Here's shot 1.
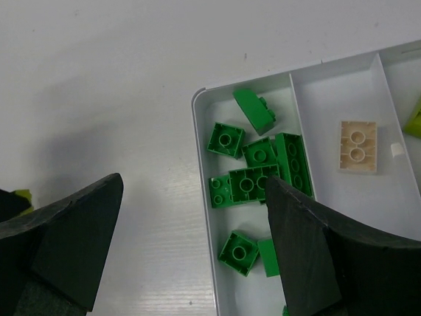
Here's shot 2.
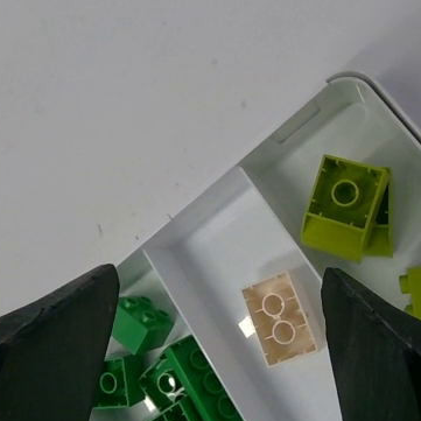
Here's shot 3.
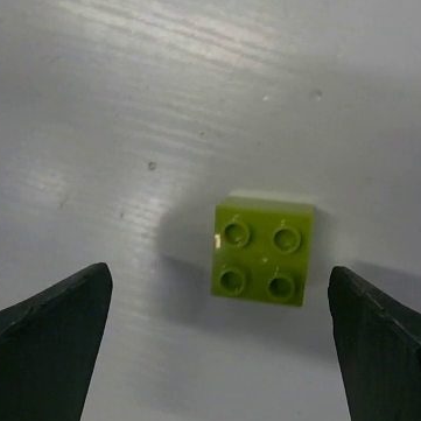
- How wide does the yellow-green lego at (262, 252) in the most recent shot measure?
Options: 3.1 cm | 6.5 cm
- 3.1 cm
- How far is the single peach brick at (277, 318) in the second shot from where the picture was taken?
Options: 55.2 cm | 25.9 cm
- 25.9 cm
